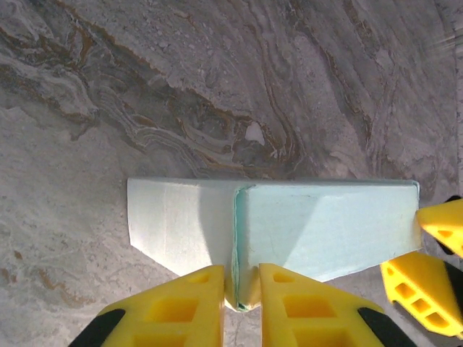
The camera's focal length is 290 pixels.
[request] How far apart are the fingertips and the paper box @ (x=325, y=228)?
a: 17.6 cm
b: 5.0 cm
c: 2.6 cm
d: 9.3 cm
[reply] b: 5.0 cm
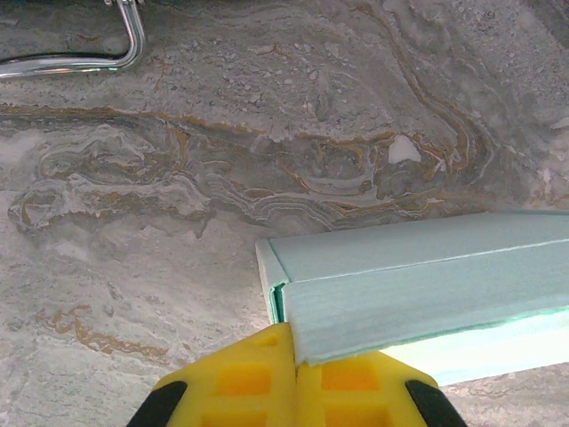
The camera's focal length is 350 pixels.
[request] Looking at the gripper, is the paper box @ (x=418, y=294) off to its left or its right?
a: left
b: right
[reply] b: right
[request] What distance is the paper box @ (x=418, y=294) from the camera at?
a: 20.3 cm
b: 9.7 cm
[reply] b: 9.7 cm
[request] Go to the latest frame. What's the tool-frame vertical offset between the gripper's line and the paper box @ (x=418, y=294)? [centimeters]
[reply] 1.0 cm up
